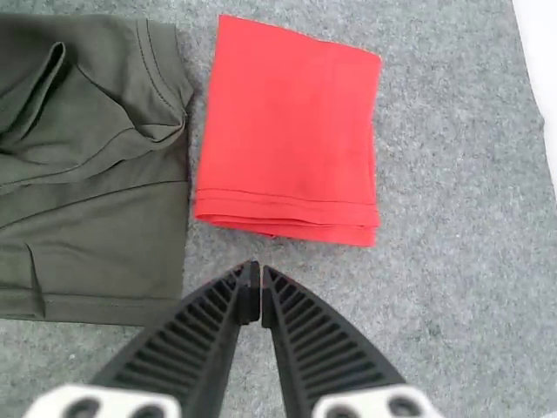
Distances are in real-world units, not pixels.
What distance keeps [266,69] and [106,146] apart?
131 mm

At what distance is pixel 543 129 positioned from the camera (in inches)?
17.54

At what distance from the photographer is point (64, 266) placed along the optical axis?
0.829 feet

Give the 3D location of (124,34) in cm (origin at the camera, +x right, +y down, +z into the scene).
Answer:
(-11.9, -12.8, 28.9)

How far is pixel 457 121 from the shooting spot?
400 mm

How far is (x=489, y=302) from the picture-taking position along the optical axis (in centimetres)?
37.8

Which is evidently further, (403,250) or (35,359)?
(403,250)

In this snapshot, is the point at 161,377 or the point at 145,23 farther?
the point at 145,23

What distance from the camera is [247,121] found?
287mm

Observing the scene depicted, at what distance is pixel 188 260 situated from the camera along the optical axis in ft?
0.922

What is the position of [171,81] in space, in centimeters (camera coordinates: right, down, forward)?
(-8.7, -9.6, 29.6)

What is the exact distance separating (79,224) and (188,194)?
7.3 cm

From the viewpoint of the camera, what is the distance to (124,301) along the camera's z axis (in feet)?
0.859

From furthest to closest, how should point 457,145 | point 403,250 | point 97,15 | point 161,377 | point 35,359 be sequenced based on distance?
point 457,145 → point 403,250 → point 97,15 → point 35,359 → point 161,377

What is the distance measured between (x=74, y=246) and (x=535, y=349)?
1.390 ft

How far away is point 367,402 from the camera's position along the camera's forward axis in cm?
7.2

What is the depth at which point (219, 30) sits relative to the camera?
304 mm

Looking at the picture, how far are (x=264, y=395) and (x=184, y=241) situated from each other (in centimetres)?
12.6

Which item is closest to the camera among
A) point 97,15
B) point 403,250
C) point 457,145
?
point 97,15

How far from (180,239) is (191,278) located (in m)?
0.029

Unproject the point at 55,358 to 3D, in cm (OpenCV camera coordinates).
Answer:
(-14.3, 9.2, 24.3)

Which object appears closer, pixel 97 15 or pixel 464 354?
pixel 97 15

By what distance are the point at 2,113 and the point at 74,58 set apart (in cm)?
5.9
